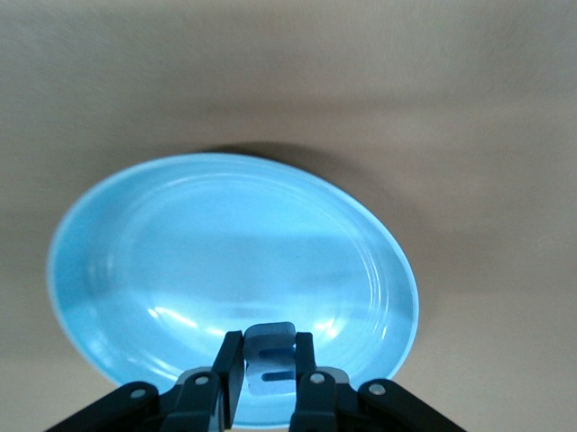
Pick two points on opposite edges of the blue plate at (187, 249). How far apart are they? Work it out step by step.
Real size: about 18.1 cm
Edge pixels: (48, 275), (408, 267)
Size in the image = sqrt((408 - 48)^2 + (275 - 267)^2) = 360 px
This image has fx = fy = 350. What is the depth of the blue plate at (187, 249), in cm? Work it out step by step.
Depth = focal length * real size / size in the image = 350 * 18.1 / 360 = 17.6 cm
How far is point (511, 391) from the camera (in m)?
0.246
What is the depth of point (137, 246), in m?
0.189
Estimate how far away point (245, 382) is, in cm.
23.4
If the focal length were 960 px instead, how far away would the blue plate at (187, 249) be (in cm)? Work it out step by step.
Depth = focal length * real size / size in the image = 960 * 18.1 / 360 = 48.3 cm
